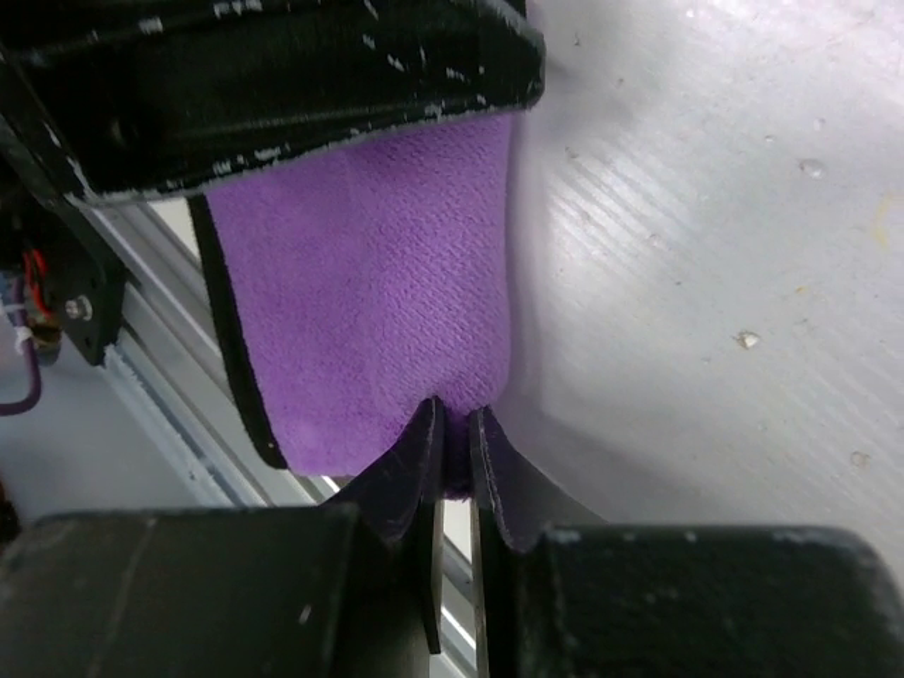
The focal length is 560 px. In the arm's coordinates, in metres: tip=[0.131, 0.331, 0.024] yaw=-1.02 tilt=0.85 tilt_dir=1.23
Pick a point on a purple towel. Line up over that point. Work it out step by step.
Purple towel: pixel (365, 247)
Spot straight below the gripper: (493, 397)
Offset right in the image ≈ -0.029 m
Offset up in the image ≈ 0.043 m
Image right, in the arm's axes = (cos(yaw), sin(yaw)) = (cos(-1.02), sin(-1.02)) = (0.523, -0.852)
Image up, in the arm's axes = (-sin(yaw), cos(yaw)) = (0.852, 0.523)
Move = offset right × image right + offset up × image up = -0.029 × (0.523, -0.852) + 0.043 × (0.852, 0.523) = (0.021, 0.047) m
Goal = tip + move = (0.131, 0.331) + (0.021, 0.047) = (0.152, 0.378) m
Length of the move = √(0.021² + 0.047²) = 0.051 m
Lined up to begin with (within 0.02 m)? 0.051 ≥ 0.02, so no
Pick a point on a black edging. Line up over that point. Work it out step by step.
Black edging: pixel (228, 324)
Spot straight below the gripper: (493, 397)
Offset right in the image ≈ -0.087 m
Offset up in the image ≈ 0.016 m
Image right, in the arm's axes = (cos(yaw), sin(yaw)) = (cos(-1.02), sin(-1.02)) = (0.523, -0.852)
Image up, in the arm's axes = (-sin(yaw), cos(yaw)) = (0.852, 0.523)
Move = offset right × image right + offset up × image up = -0.087 × (0.523, -0.852) + 0.016 × (0.852, 0.523) = (-0.032, 0.082) m
Goal = tip + move = (0.131, 0.331) + (-0.032, 0.082) = (0.099, 0.413) m
Length of the move = √((-0.032)² + 0.082²) = 0.088 m
Lined up to begin with (within 0.02 m)? 0.088 ≥ 0.02, so no
